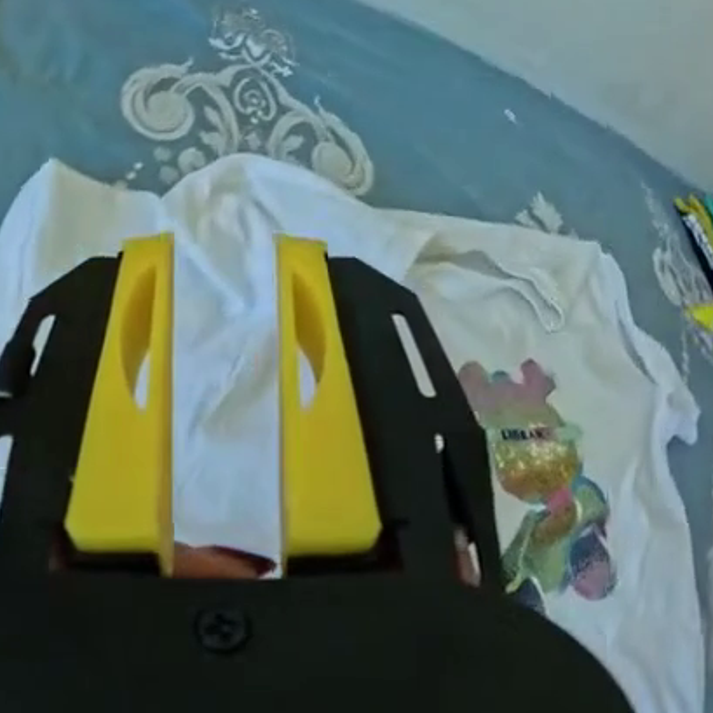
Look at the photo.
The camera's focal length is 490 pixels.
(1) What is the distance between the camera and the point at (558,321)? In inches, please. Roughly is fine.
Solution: 20 inches
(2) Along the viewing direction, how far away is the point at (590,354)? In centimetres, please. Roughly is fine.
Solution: 52 centimetres
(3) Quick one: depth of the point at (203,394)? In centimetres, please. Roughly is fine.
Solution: 29 centimetres
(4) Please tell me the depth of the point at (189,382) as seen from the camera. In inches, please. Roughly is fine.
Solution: 11 inches
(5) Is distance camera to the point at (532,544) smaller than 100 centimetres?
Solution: yes
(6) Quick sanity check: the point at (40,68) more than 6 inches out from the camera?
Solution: yes
